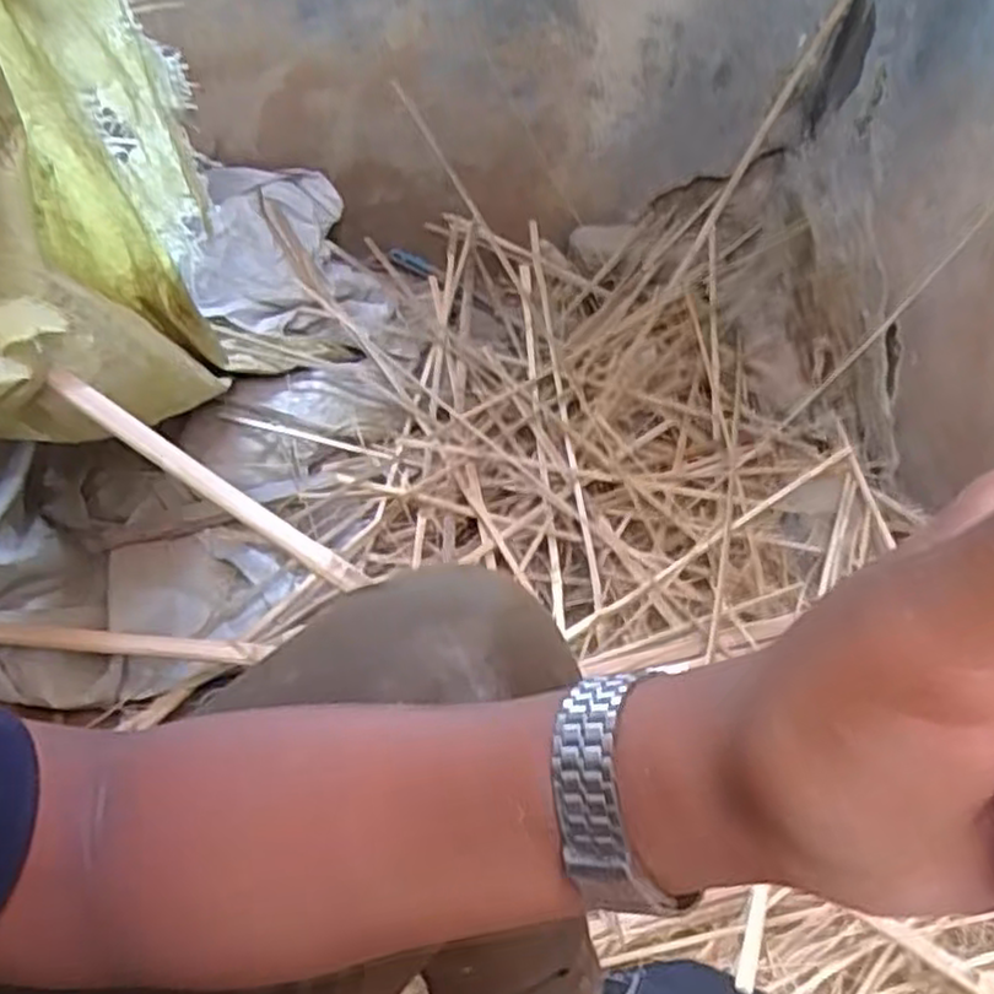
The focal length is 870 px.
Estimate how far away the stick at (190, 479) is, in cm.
61.1
